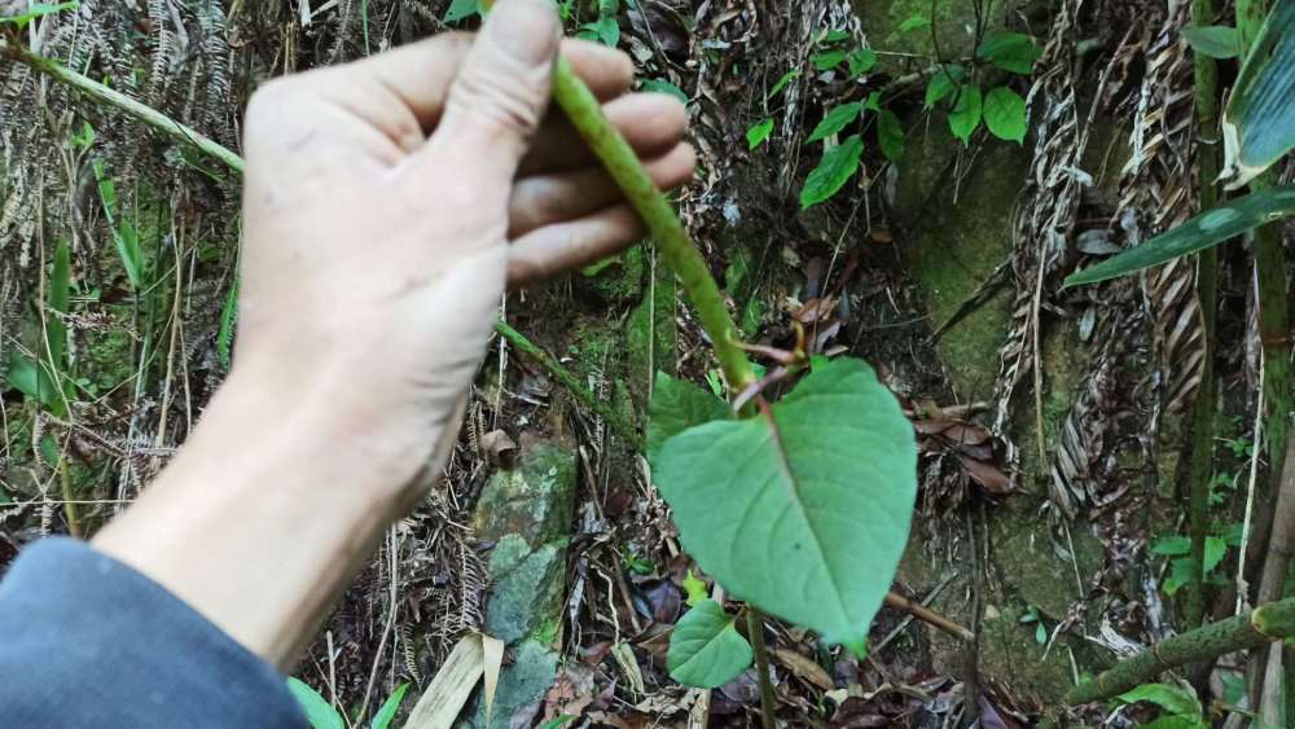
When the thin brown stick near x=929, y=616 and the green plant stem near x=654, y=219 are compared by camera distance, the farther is the thin brown stick.
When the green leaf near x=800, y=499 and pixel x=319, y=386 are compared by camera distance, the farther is pixel x=319, y=386.
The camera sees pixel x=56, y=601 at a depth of 33.6 cm.
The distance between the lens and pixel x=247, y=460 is 35.5 cm.
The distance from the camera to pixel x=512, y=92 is 37.4 cm.
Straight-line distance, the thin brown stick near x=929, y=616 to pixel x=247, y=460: 46.1 cm.
